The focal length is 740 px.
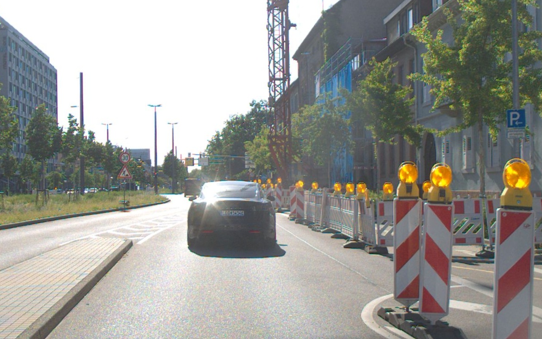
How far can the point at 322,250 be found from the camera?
15.7 metres

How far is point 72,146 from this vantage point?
52574 mm

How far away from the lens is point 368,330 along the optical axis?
24.7 ft

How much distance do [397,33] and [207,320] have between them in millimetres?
38919

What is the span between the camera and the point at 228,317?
810 cm

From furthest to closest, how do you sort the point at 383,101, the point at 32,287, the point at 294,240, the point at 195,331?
1. the point at 383,101
2. the point at 294,240
3. the point at 32,287
4. the point at 195,331

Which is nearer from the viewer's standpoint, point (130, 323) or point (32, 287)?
point (130, 323)

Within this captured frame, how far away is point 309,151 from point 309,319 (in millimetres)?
36921

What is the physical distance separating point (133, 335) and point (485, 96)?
14.2 metres

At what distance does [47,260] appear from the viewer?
12.5 m

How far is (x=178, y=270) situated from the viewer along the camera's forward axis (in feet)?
40.0

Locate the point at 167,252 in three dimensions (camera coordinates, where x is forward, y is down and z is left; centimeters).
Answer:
(1508, 162, 210)

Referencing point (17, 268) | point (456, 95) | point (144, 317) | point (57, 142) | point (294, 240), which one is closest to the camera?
point (144, 317)

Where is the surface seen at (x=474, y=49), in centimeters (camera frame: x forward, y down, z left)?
(1963, -295, -522)

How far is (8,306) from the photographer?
8025mm

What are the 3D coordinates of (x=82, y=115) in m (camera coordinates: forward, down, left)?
(56.98, -4.05, 14.62)

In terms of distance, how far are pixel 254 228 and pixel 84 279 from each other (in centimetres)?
582

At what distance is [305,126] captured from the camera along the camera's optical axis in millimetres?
44334

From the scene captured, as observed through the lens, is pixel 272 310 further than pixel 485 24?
No

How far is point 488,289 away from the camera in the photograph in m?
10.3

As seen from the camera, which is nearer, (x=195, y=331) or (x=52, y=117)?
(x=195, y=331)

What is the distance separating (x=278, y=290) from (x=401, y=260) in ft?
7.98

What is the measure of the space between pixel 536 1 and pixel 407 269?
14949 millimetres
